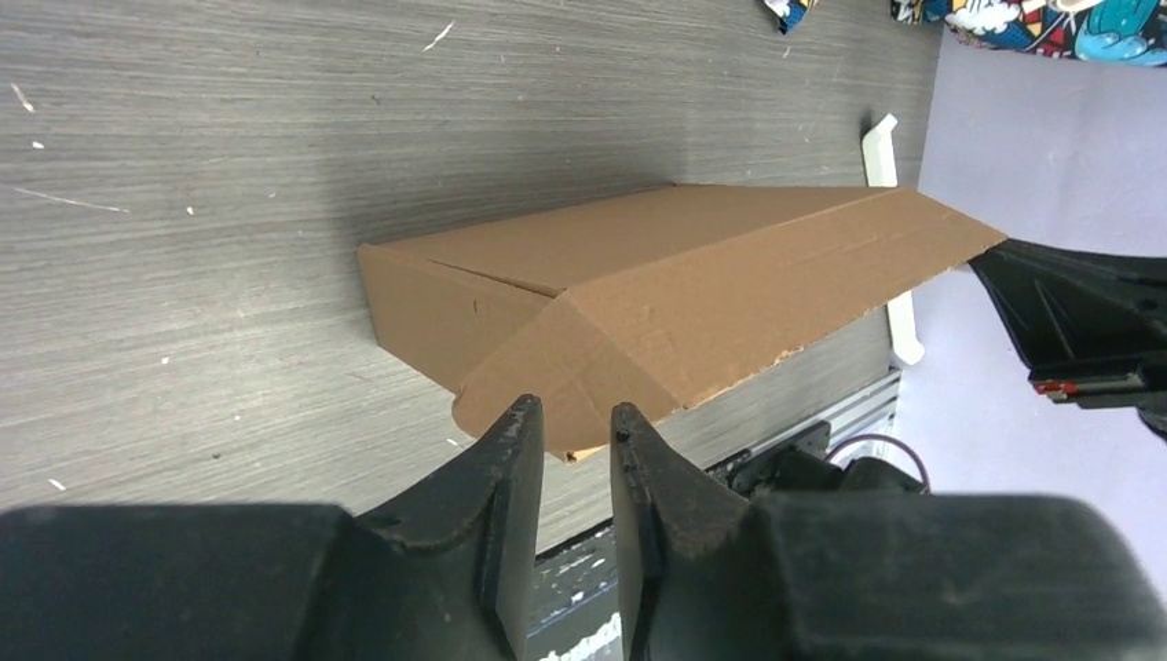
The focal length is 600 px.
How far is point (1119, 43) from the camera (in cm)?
55.0
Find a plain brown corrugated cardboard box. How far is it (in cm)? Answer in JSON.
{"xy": [637, 296], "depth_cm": 19.7}
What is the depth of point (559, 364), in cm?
17.7
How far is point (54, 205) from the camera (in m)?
0.246
